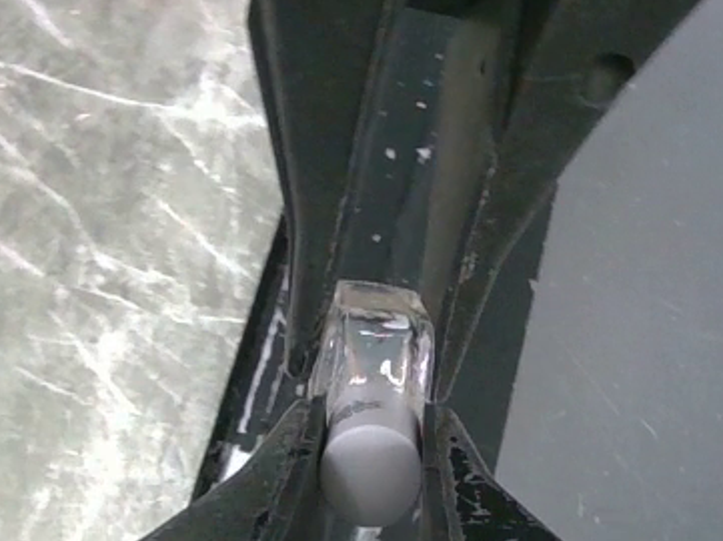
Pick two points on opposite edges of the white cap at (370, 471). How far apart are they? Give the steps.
Physical size ~ 1.4 cm
Edge pixels: (370, 425), (370, 525)
Apparent size = 525 - 425 = 100 px
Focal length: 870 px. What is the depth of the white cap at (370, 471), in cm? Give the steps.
Depth = focal length * physical size / apparent size = 870 * 1.4 / 100 = 12.2 cm
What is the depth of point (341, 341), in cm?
15.3
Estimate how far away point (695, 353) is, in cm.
45.0
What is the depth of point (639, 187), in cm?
45.2
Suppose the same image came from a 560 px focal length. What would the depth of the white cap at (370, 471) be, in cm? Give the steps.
Depth = focal length * physical size / apparent size = 560 * 1.4 / 100 = 7.8 cm
